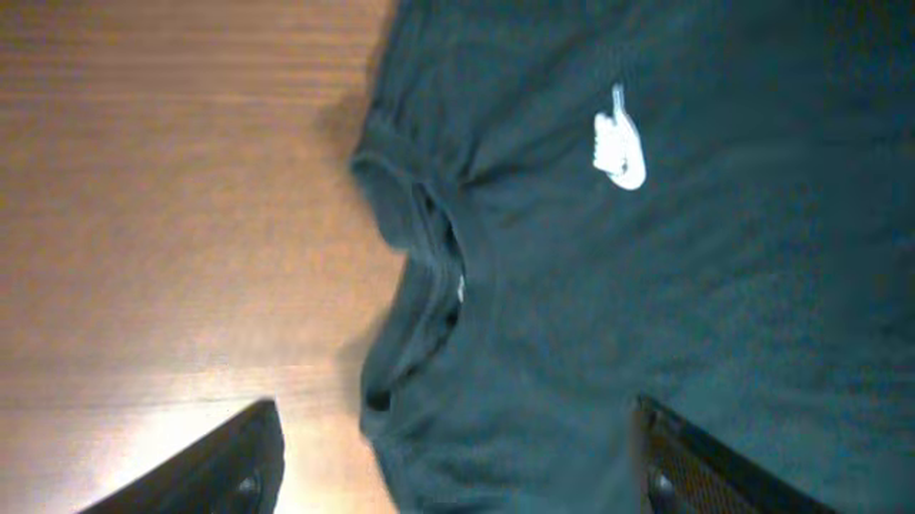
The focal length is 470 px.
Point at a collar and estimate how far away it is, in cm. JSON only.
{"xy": [422, 271], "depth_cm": 25.5}
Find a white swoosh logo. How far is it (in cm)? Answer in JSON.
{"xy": [619, 139], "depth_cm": 24.6}
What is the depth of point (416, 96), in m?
0.238
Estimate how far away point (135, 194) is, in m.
0.242
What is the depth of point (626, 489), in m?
0.287
